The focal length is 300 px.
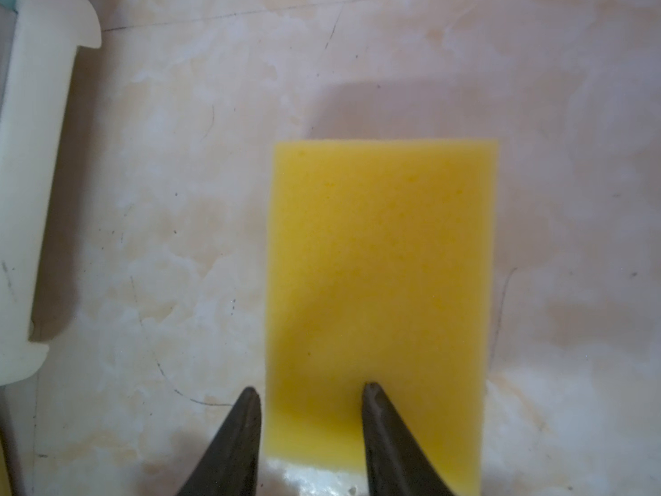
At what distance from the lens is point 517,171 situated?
11.7cm

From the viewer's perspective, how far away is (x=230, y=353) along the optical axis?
0.139 metres

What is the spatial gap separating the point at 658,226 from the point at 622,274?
0.062 ft

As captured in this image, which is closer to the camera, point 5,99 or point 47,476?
point 5,99

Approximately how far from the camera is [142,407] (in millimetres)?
147

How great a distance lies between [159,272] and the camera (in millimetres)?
144

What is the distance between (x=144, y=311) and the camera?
14.7 centimetres

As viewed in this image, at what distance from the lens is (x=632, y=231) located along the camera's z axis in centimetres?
11.2

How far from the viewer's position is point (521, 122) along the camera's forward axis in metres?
0.117

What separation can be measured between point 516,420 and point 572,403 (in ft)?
0.065

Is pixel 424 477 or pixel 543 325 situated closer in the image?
pixel 424 477

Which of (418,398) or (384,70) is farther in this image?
(384,70)

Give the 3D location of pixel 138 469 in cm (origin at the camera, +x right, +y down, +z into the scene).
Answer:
(-9.5, 10.1, 14.7)

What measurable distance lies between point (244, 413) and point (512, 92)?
0.139 meters

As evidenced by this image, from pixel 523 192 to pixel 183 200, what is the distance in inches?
5.72

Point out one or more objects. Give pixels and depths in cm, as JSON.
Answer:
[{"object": "yellow rectangular foam sponge", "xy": [383, 273], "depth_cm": 10.8}, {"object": "tabletop", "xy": [588, 205], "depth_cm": 11.4}]

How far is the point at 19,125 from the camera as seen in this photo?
11.4cm

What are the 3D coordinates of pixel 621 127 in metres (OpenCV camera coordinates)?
(0.102, -0.040, 0.112)
